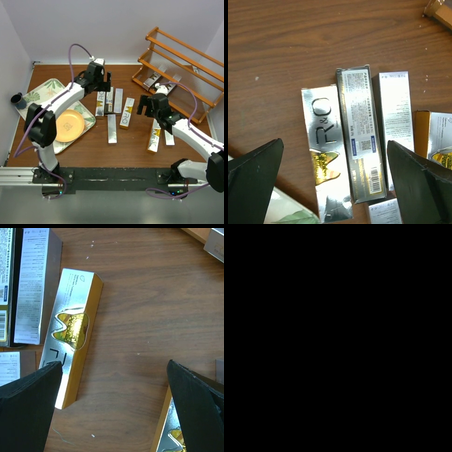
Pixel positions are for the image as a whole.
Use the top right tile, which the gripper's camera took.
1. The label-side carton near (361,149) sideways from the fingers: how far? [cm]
3.2cm to the right
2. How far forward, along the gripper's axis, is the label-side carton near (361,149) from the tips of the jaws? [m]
approx. 0.048m
